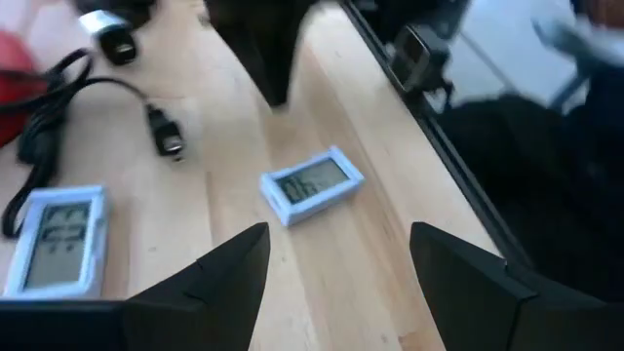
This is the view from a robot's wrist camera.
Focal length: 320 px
- Suppose the picture is rotated 270 degrees clockwise. Is the plug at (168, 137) then in the bottom or top half?
= bottom
- To centre the plug in the next shot, should the wrist yaw right or left?
= left
